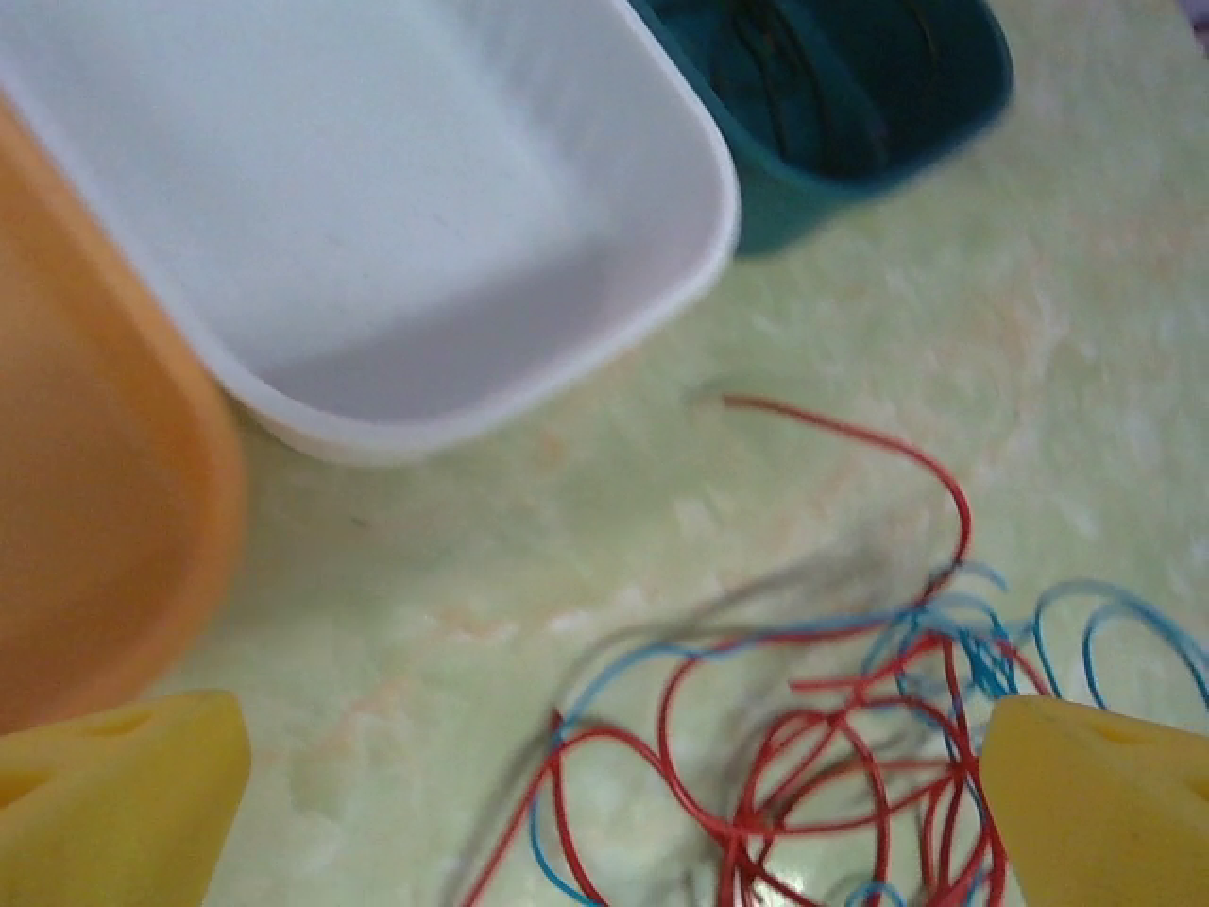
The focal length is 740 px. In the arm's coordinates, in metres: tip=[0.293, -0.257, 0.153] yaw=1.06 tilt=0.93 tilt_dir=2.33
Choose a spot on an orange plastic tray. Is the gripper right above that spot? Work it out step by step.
Orange plastic tray: at (119, 444)
Where the gripper would land: (441, 706)
Offset right in the image ≈ -0.094 m
Offset up in the image ≈ 0.064 m
Image right, in the arm's axes = (cos(yaw), sin(yaw)) = (cos(1.06), sin(1.06)) = (0.489, 0.872)
Image up, in the arm's axes = (-sin(yaw), cos(yaw)) = (-0.872, 0.489)
Move = offset right × image right + offset up × image up = -0.094 × (0.489, 0.872) + 0.064 × (-0.872, 0.489) = (-0.102, -0.051) m
New position = tip + move = (0.293, -0.257) + (-0.102, -0.051) = (0.191, -0.308) m
Distance to move = √((-0.102)² + (-0.051)²) = 0.114 m
Lined up (within 0.02 m)? 0.114 ≥ 0.02, so no
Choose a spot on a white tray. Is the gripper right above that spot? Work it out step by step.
White tray: at (405, 212)
Where the gripper would land: (441, 706)
Offset right in the image ≈ -0.029 m
Offset up in the image ≈ 0.158 m
Image right, in the arm's axes = (cos(yaw), sin(yaw)) = (cos(1.06), sin(1.06)) = (0.489, 0.872)
Image up, in the arm's axes = (-sin(yaw), cos(yaw)) = (-0.872, 0.489)
Move = offset right × image right + offset up × image up = -0.029 × (0.489, 0.872) + 0.158 × (-0.872, 0.489) = (-0.152, 0.052) m
New position = tip + move = (0.293, -0.257) + (-0.152, 0.052) = (0.141, -0.205) m
Distance to move = √((-0.152)² + 0.052²) = 0.161 m
Lined up (within 0.02 m)? 0.161 ≥ 0.02, so no
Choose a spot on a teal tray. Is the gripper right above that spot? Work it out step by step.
Teal tray: at (879, 85)
Where the gripper would land: (441, 706)
Offset right in the image ≈ 0.170 m
Offset up in the image ≈ 0.275 m
Image right, in the arm's axes = (cos(yaw), sin(yaw)) = (cos(1.06), sin(1.06)) = (0.489, 0.872)
Image up, in the arm's axes = (-sin(yaw), cos(yaw)) = (-0.872, 0.489)
Move = offset right × image right + offset up × image up = 0.170 × (0.489, 0.872) + 0.275 × (-0.872, 0.489) = (-0.157, 0.283) m
New position = tip + move = (0.293, -0.257) + (-0.157, 0.283) = (0.136, 0.026) m
Distance to move = √((-0.157)² + 0.283²) = 0.324 m
Lined up (within 0.02 m)? 0.324 ≥ 0.02, so no
